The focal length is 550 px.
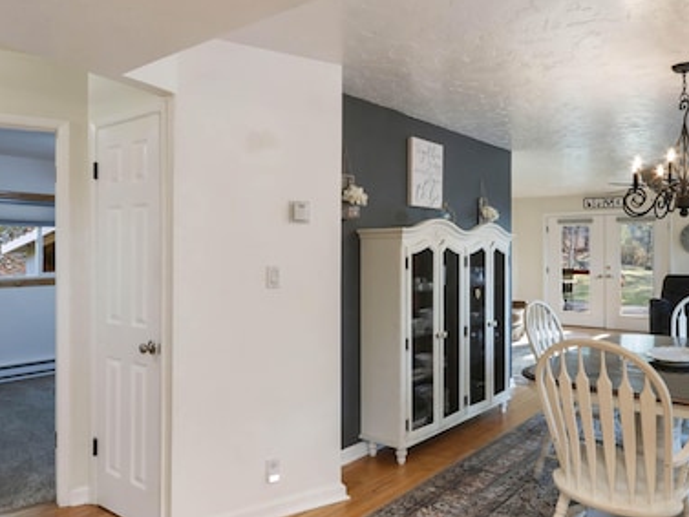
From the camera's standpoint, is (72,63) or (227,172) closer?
(72,63)

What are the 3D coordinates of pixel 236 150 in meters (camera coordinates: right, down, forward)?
(-0.49, -0.51, 2.71)

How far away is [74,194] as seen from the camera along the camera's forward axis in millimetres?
3095

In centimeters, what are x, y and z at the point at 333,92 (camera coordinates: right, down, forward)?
(-4, -88, 297)

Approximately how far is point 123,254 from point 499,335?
2763mm

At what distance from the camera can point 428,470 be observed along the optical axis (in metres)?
3.22

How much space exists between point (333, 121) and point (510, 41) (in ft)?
3.28

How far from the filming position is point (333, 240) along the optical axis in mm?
2972

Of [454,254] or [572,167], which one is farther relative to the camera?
[572,167]

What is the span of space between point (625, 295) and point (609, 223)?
1.20m

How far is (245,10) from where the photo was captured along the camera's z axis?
1.71 meters

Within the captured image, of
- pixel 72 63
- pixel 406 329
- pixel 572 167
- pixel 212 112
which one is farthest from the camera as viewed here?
pixel 572 167

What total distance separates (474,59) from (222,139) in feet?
4.24

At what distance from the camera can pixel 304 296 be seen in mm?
2882

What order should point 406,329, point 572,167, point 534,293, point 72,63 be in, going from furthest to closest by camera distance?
1. point 534,293
2. point 572,167
3. point 406,329
4. point 72,63

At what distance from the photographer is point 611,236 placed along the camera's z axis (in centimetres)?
840

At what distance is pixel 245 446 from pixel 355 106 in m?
2.08

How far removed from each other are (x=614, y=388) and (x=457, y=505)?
3.56 ft

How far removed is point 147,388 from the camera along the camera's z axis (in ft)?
8.99

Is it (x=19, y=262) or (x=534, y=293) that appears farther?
(x=534, y=293)

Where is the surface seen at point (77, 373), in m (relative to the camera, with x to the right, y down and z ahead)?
(-1.34, 0.59, 3.08)

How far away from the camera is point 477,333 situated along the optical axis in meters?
3.99

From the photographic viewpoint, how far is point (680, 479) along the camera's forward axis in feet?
5.95
